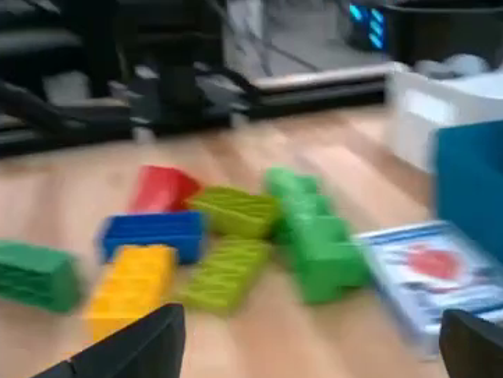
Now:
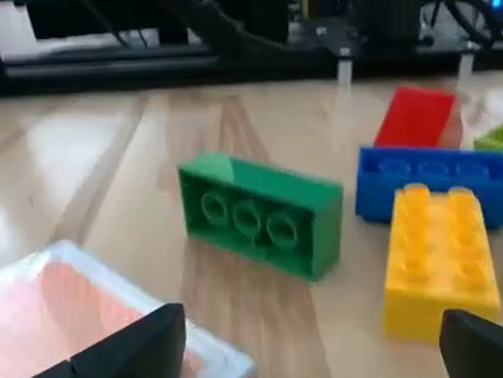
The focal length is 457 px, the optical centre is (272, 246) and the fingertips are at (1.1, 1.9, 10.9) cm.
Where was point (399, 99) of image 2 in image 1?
[142, 175]
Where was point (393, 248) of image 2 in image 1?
[99, 291]
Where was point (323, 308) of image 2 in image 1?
[63, 332]
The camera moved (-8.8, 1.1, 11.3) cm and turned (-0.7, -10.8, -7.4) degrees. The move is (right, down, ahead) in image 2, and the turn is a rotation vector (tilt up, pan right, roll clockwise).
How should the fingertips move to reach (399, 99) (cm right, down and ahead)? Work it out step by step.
In image 1: (142, 175)
Lens distortion: small
Without the rotation = (142, 175) rotated by (0.7, 10.8, 7.4) degrees = (241, 161)
Shift in x = 241 − 399 = -158 px
Pixels from centre = 241 − 272 = -31 px
Depth = (focal length × move right − pixels from centre × move ahead) / shift = (457 × (-8.8) − (-31) × 11.3) / (-158) = (-4021.6 − (-350.3)) / (-158) = -3671.3 / (-158) = 23.2 cm
Right of the camera = (x − centre x) × depth / focal length = (399 − 272) × 23.2 / 457 = 6.4 cm
Down from the camera = (y − centre y) × depth / focal length = (99 − 246) × 23.2 / 457 = -7.5 cm
Offset = (right, down, depth) − fingertips = (6.4, -7.5, 23.2) − (1.1, 1.9, 10.9) = (5.3, -9.4, 12.3) cm
Is that point where the fingertips would close? no
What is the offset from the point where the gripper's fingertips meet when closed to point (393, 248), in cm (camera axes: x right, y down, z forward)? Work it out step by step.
In image 1: (99, 291)
Lens distortion: small
Without the rotation = (99, 291) rotated by (0.7, 10.8, 7.4) degrees = (188, 267)
Shift in x = 188 − 393 = -205 px
Pixels from centre = 188 − 272 = -84 px
Depth = (focal length × move right − pixels from centre × move ahead) / shift = (457 × (-8.8) − (-84) × 11.3) / (-205) = (-4021.6 − (-949.2)) / (-205) = -3072.4 / (-205) = 15.0 cm
Right of the camera = (x − centre x) × depth / focal length = (393 − 272) × 15.0 / 457 = 4.0 cm
Down from the camera = (y − centre y) × depth / focal length = (248 − 246) × 15.0 / 457 = 0.1 cm
Offset = (right, down, depth) − fingertips = (4.0, 0.1, 15.0) − (1.1, 1.9, 10.9) = (2.9, -1.8, 4.1) cm
Is that point where the fingertips would close? no
